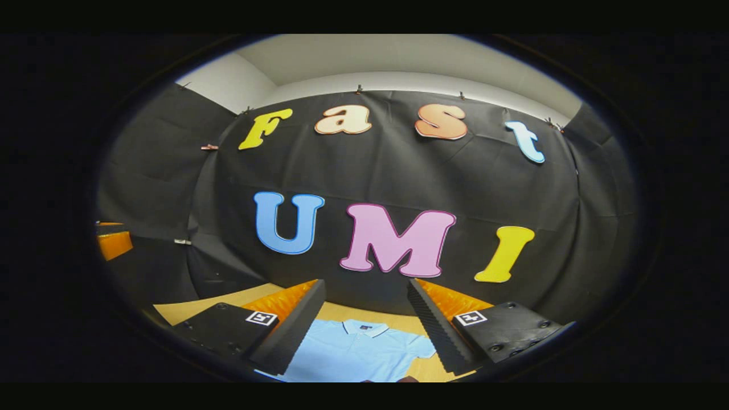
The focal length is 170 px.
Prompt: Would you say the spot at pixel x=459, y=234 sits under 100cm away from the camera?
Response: Yes

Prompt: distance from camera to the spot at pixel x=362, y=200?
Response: 60.5cm

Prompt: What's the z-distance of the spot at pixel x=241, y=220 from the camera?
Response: 61.4cm

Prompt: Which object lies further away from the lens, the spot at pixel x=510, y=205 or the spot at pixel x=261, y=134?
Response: The spot at pixel x=261, y=134

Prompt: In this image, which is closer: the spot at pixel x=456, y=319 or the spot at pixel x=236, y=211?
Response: The spot at pixel x=456, y=319

